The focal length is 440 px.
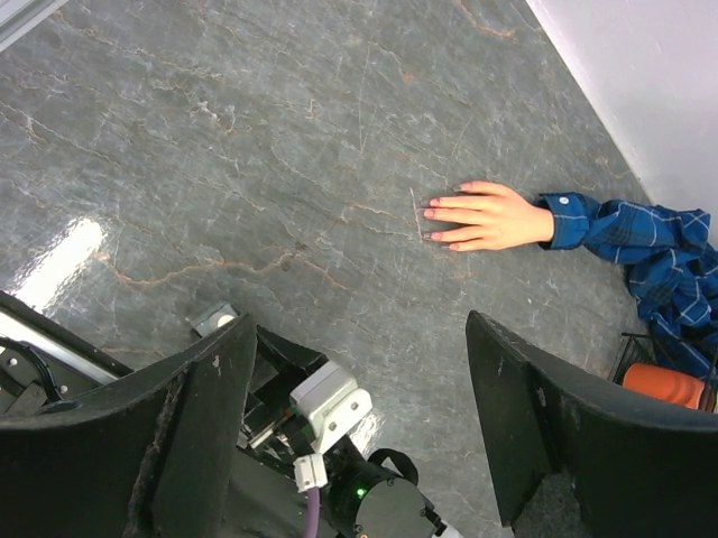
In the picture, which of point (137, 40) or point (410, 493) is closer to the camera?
point (410, 493)

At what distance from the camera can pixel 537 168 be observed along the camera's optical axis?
0.647 m

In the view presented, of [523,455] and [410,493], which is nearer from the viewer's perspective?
[523,455]

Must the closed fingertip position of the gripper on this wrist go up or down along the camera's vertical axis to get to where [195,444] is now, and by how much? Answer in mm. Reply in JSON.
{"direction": "down", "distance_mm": 20}

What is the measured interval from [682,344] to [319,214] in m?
0.672

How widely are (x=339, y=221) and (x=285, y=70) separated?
0.542 feet

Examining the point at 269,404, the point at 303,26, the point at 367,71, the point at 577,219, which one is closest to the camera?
the point at 269,404

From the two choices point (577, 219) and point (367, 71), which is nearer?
point (367, 71)

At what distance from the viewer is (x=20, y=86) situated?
0.340 m

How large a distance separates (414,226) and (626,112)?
47.4cm

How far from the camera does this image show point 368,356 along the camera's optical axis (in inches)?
19.47

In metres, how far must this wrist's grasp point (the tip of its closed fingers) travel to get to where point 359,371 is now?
0.352

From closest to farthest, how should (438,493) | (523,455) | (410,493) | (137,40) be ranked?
1. (523,455)
2. (410,493)
3. (137,40)
4. (438,493)

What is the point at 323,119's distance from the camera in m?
0.472

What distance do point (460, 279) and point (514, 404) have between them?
18.62 inches

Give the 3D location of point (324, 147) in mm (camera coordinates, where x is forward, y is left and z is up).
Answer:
(472, 44, 132)

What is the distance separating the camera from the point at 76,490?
5.8cm

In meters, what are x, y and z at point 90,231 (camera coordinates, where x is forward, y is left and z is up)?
(0.362, 0.228, 0.033)

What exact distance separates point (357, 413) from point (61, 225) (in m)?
0.280

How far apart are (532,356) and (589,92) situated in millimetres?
760

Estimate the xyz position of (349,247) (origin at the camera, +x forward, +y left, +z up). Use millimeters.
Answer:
(484, 17, 26)

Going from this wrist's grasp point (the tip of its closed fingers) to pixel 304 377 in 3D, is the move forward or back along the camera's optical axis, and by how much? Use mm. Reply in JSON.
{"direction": "forward", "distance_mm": 200}

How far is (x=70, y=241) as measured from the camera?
35.4cm

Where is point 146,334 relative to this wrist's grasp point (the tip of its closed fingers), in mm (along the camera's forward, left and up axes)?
(232, 189, -37)

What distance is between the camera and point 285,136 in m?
0.449

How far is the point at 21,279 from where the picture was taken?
0.338m

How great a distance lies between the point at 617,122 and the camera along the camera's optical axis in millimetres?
742
